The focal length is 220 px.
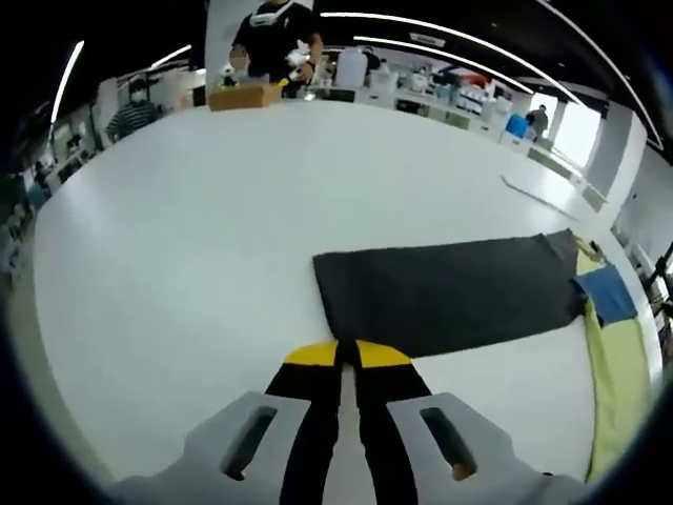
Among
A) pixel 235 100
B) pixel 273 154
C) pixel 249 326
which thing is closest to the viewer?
pixel 249 326

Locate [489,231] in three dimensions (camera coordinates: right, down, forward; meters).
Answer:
(0.177, -0.019, 0.235)

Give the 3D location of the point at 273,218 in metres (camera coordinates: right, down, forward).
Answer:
(-0.071, -0.029, 0.213)

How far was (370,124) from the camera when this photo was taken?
546 mm

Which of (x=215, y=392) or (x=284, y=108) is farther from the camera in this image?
(x=284, y=108)

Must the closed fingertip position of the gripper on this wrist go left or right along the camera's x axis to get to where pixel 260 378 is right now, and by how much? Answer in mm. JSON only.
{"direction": "left", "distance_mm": 48}

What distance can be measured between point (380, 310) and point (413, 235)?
9.7cm

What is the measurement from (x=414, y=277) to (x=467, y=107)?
5.779 m

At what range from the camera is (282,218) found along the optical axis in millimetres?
214

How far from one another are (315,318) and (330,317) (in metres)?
0.010

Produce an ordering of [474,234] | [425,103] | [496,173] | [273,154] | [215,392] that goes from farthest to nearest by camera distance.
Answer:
[425,103], [496,173], [273,154], [474,234], [215,392]

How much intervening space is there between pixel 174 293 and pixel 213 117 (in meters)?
0.815

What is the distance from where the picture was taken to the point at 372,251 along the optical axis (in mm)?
186

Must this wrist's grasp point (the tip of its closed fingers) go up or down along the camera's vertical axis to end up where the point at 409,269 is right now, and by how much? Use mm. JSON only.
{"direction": "up", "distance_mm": 33}

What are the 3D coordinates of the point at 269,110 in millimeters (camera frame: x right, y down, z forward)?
(-268, -478, 647)

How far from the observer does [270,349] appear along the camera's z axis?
0.122 m

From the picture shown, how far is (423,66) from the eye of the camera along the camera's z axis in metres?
4.112

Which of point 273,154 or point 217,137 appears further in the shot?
point 217,137

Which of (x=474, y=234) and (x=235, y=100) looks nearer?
(x=474, y=234)

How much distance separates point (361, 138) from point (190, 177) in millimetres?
337

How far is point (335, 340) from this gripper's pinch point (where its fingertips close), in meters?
0.011

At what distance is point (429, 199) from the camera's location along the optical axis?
10.61 inches

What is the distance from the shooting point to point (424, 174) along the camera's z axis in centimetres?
32.9

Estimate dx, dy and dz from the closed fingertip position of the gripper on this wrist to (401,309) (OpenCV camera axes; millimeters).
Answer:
(40, -8, 22)

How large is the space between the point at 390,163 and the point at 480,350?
0.301 m

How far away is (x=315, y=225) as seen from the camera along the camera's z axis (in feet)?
0.691

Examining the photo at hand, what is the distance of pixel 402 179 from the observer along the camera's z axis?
0.995ft
